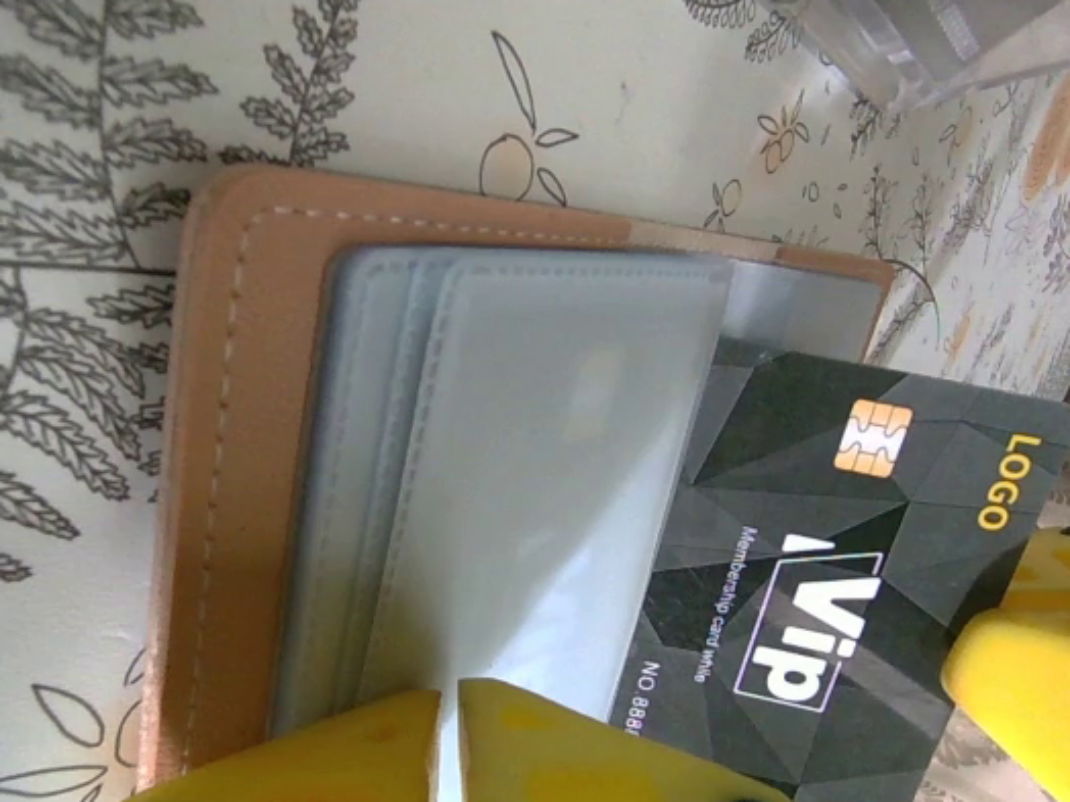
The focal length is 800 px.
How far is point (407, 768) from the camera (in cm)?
7.0
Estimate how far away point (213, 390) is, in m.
0.062
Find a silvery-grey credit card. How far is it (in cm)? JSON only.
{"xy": [854, 511], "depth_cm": 12.0}
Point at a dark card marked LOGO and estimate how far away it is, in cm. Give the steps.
Pixel: (807, 631)
Edges: (760, 607), (859, 640)
Size in pixels = sqrt((859 - 760)^2 + (640 - 607)^2) = 104 px
Actual size: about 1.6 cm
Distance from the camera = focal length * actual size / size in pixels = 800 * 1.6 / 104 = 12.3 cm
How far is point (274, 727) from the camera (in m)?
0.079
